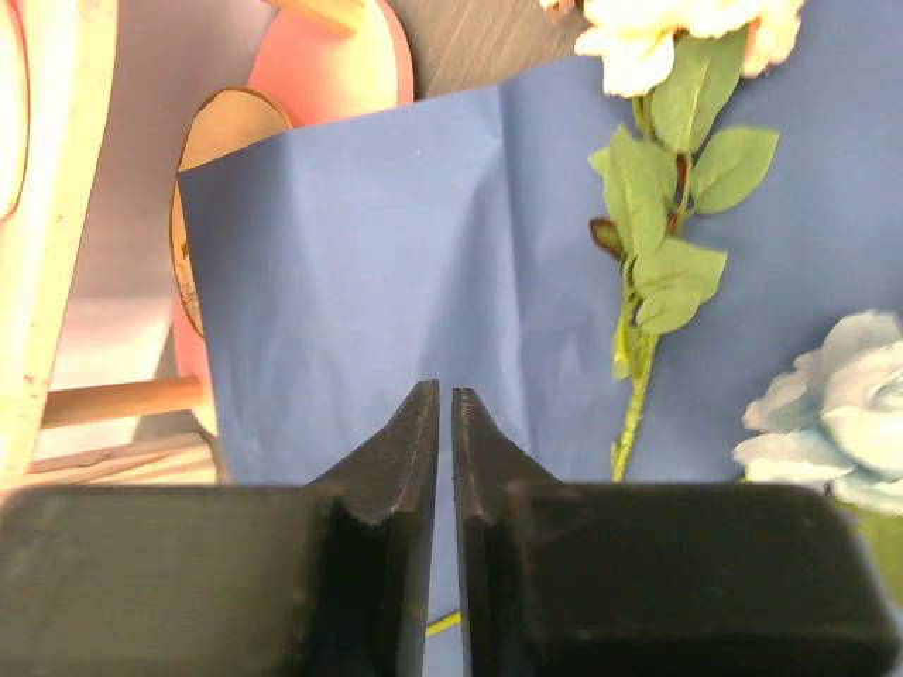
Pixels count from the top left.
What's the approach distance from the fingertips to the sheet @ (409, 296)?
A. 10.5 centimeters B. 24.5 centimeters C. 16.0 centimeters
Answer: C
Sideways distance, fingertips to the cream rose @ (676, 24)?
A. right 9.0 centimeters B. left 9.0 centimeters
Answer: A
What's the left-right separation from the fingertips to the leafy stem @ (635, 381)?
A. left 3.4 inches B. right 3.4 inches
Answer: B
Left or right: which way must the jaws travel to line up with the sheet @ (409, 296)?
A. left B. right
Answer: A
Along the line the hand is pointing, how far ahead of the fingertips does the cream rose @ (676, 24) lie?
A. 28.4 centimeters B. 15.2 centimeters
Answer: B
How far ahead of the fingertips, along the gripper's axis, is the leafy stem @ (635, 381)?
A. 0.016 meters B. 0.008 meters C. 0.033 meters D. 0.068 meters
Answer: D
